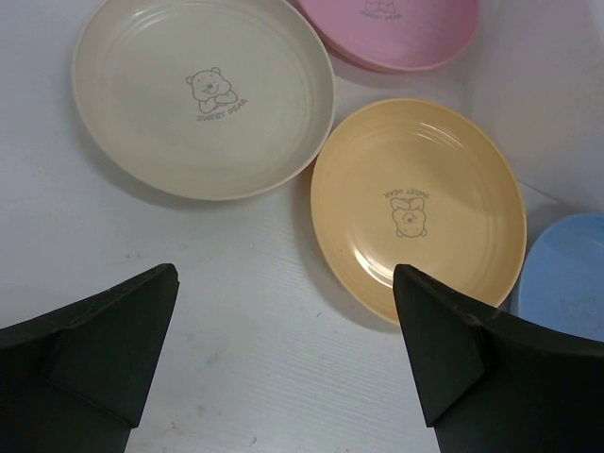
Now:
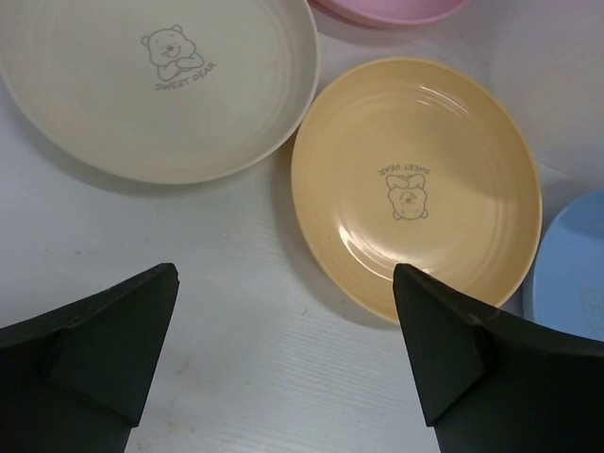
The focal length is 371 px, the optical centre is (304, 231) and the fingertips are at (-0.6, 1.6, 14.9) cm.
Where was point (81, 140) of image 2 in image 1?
[133, 160]
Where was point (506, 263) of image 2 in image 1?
[495, 276]
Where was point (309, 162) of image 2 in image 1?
[325, 186]
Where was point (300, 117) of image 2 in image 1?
[319, 147]
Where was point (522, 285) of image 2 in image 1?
[510, 295]
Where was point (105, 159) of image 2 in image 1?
[153, 177]
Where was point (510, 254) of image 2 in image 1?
[499, 268]
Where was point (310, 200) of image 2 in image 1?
[325, 218]
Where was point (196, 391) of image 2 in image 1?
[222, 380]
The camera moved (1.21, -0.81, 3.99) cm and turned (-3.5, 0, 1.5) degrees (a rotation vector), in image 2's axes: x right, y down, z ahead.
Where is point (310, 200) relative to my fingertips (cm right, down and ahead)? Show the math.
Same point in image 1: (325, 218)
Lens distortion: small
Corrected for the turn = (325, 218) rotated by (3.5, 0, -1.5) degrees = (324, 195)
Parallax in x = 324 - 310 = 14 px
Pixels from centre = 324 - 304 = 20 px
Depth = (focal length * move right - pixels from centre * move ahead) / parallax = (371 * 1.21 - 20 * 3.99) / 14 = (448.91 - 79.8) / 14 = 369.11 / 14 = 26.4 cm
Right of the camera = (x - centre x) * depth / focal length = (310 - 304) * 26.4 / 371 = 0.4 cm
Down from the camera = (y - centre y) * depth / focal length = (200 - 231) * 26.4 / 371 = -2.2 cm
Offset = (right, down, depth) - fingertips = (0.4, -2.2, 26.4) - (-0.6, 1.6, 14.9) = (1.0, -3.8, 11.5) cm
Between the fingers? no
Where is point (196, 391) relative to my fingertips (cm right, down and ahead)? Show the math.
Same point in image 1: (222, 380)
Lens distortion: small
Corrected for the turn = (222, 380) rotated by (3.5, 0, -1.5) degrees = (227, 356)
Parallax in y = 356 - 391 = -35 px
Pixels from centre = 356 - 231 = 125 px
Depth = (focal length * move down - pixels from centre * move ahead) / parallax = (371 * (-0.81) - 125 * 3.99) / (-35) = (-300.51 - 498.75) / (-35) = -799.26 / (-35) = 22.8 cm
Right of the camera = (x - centre x) * depth / focal length = (196 - 304) * 22.8 / 371 = -6.6 cm
Down from the camera = (y - centre y) * depth / focal length = (391 - 231) * 22.8 / 371 = 9.8 cm
Offset = (right, down, depth) - fingertips = (-6.6, 9.8, 22.8) - (-0.6, 1.6, 14.9) = (-6.0, 8.2, 7.9) cm
Between the fingers? no
